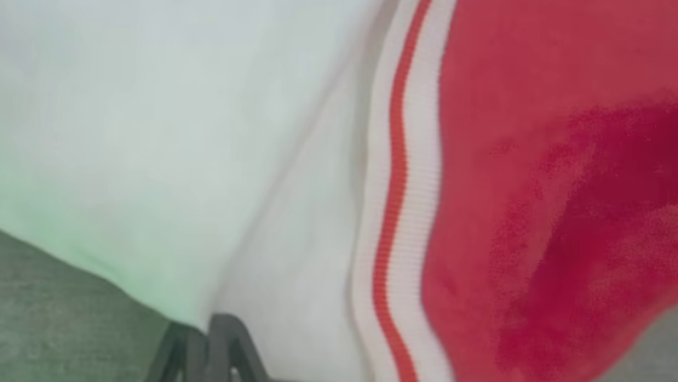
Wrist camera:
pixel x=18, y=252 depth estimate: 9.2 cm.
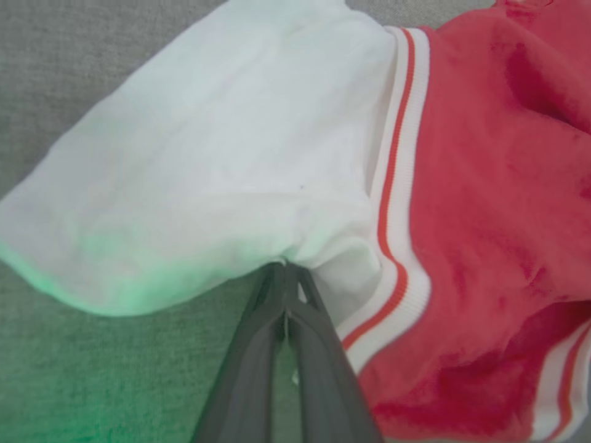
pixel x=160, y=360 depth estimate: 8.0 cm.
